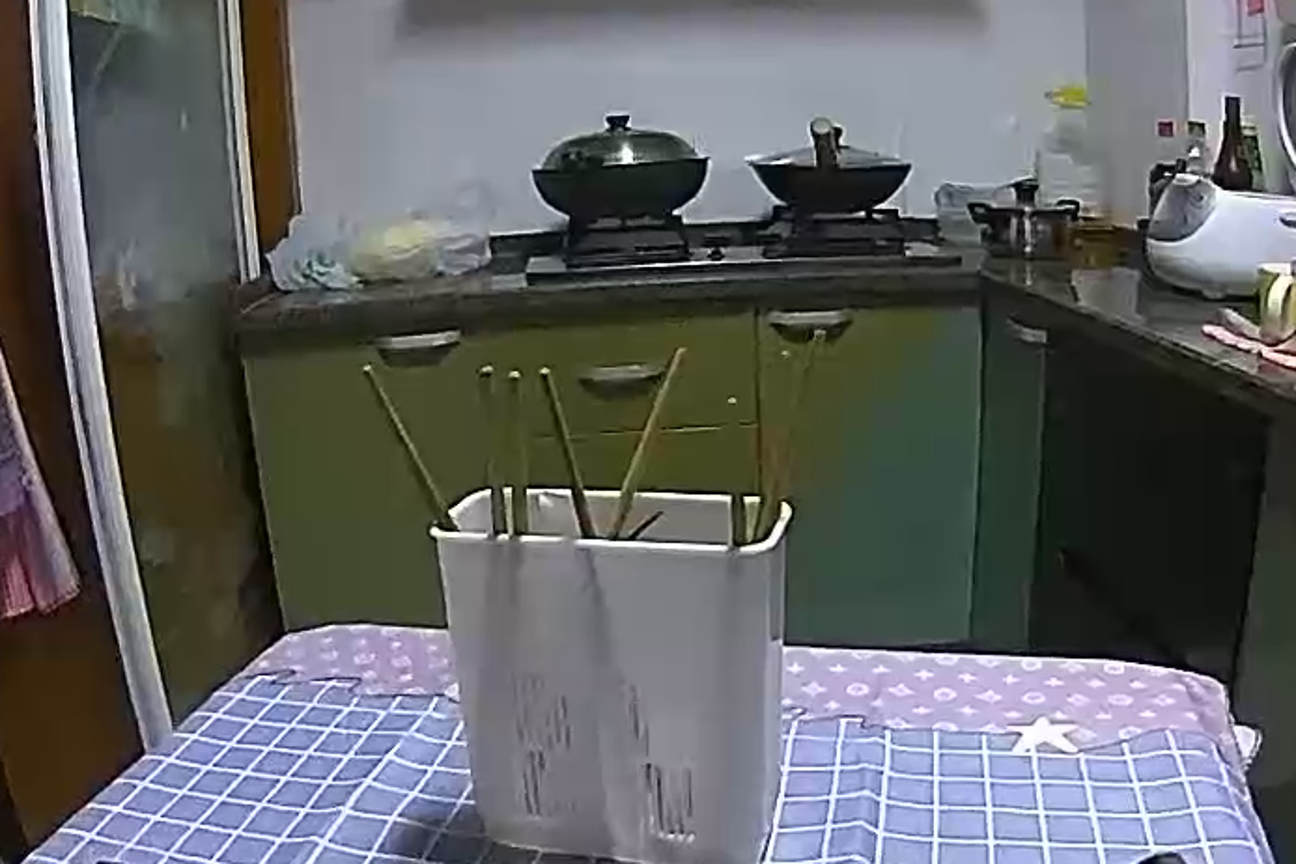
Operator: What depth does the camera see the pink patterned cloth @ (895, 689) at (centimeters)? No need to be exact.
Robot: Around 65 cm.
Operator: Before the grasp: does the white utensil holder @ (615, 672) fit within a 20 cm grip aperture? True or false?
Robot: True
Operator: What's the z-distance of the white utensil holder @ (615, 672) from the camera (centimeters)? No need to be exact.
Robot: Around 47 cm.
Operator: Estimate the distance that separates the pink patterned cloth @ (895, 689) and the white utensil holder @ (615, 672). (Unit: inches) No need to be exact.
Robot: roughly 10 in
